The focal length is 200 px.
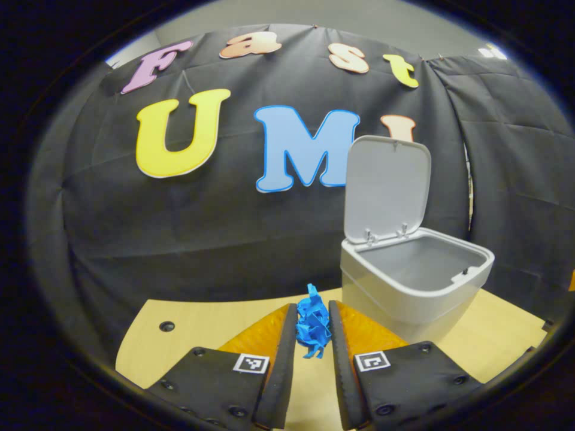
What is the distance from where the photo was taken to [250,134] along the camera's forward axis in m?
0.562

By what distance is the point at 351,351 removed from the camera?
0.064 meters

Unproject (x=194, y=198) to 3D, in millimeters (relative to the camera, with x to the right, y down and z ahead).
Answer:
(-298, -62, 563)

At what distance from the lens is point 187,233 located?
57.8 cm

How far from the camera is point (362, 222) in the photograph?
0.342 metres

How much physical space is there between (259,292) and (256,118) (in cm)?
69.4

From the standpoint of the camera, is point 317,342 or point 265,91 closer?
point 317,342

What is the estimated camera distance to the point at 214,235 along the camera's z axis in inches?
23.47

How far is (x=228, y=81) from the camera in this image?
0.496 meters

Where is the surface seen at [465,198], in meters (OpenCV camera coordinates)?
(0.952, -0.113, 0.696)

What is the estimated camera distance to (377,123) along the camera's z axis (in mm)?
627

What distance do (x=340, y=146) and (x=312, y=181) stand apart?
0.588 ft

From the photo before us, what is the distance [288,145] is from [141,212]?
0.563m

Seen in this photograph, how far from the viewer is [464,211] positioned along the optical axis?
709 millimetres

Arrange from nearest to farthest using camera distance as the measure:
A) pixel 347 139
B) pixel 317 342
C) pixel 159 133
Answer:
1. pixel 317 342
2. pixel 159 133
3. pixel 347 139

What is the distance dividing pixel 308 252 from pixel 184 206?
46.3cm

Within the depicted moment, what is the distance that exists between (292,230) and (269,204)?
12.6 centimetres

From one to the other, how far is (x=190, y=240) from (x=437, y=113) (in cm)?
128.4

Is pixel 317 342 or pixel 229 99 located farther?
pixel 229 99

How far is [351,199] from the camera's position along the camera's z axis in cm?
32.2

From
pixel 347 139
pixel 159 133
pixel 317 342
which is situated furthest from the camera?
pixel 347 139

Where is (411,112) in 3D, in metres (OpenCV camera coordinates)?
(0.545, -0.545, 0.616)
